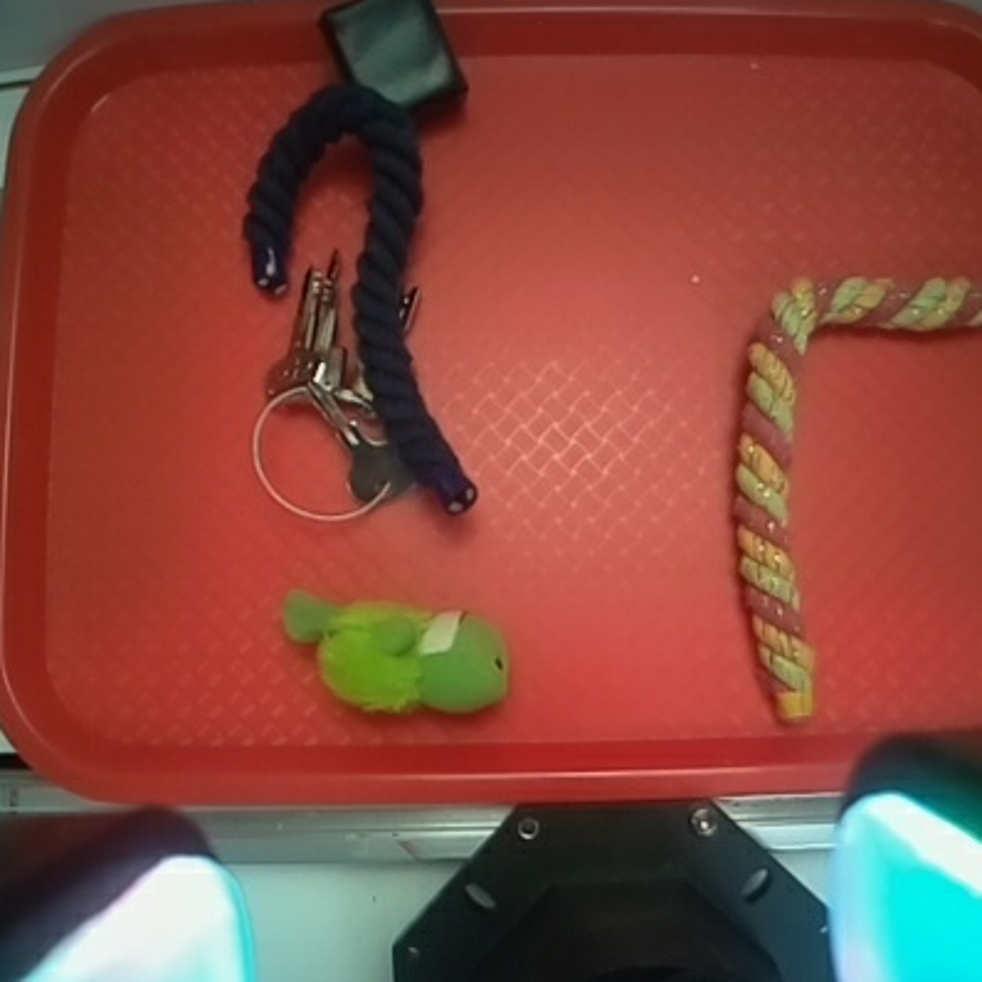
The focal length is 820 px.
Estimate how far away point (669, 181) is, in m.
0.299
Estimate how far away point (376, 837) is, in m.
0.277
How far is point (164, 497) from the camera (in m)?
0.286
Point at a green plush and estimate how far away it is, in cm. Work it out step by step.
Location: (388, 657)
Edges: (318, 649), (507, 674)
Size in the image = sqrt((507 - 318)^2 + (674 - 649)^2) = 191 px
True size: about 5.9 cm
Distance = focal length * true size / size in the image = 820 * 5.9 / 191 = 25.3 cm
